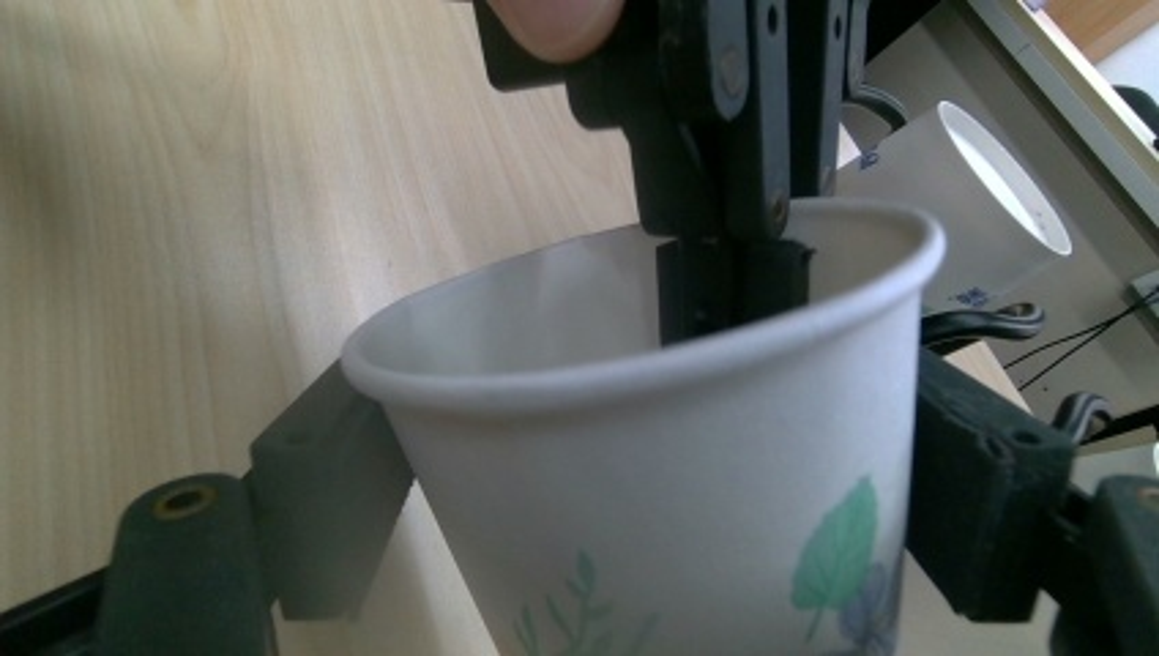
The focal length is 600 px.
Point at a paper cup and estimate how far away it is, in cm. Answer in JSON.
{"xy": [938, 168], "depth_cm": 15.0}
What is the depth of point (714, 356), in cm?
5.1
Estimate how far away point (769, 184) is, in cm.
8.3
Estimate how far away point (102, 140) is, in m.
0.186
